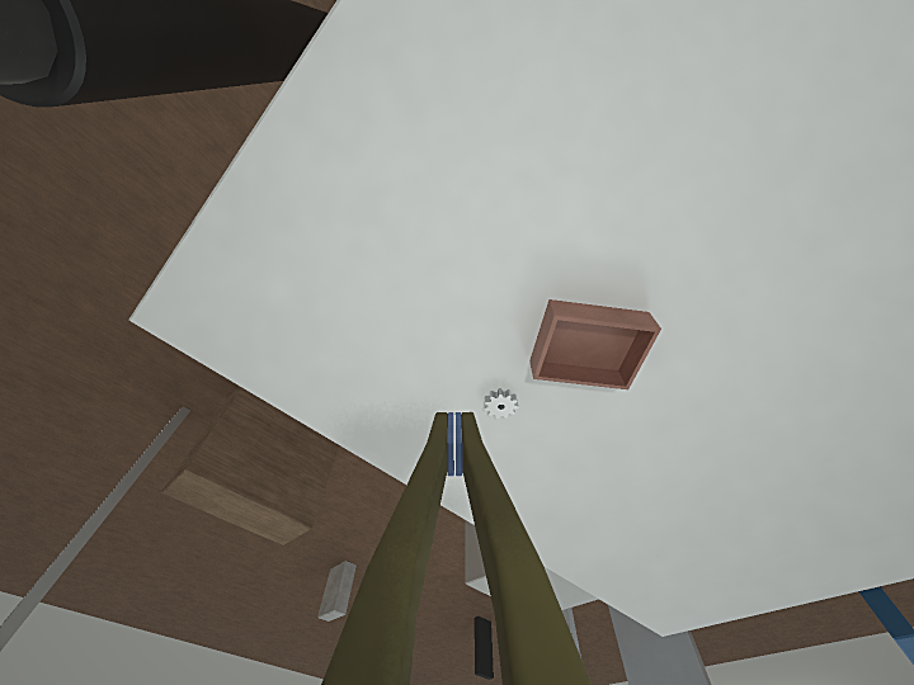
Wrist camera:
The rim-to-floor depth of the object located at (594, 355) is 0.9 in.
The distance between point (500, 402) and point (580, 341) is 3.8 in.
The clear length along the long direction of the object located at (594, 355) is 3.1 in.
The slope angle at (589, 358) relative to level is 0 degrees.
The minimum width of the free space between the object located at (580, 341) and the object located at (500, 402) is 1.6 in.
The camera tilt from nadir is 36 degrees.
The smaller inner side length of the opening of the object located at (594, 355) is 2.3 in.
